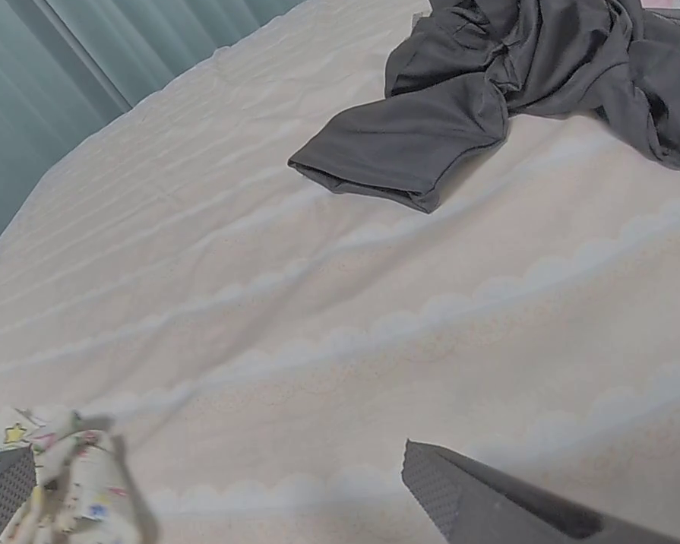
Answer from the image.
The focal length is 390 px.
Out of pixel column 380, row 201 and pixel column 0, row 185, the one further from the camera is pixel column 0, row 185.
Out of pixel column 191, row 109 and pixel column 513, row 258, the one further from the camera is pixel column 191, row 109.
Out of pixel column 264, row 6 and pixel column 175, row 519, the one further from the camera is pixel column 264, row 6.
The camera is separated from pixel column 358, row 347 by 21.8 cm.
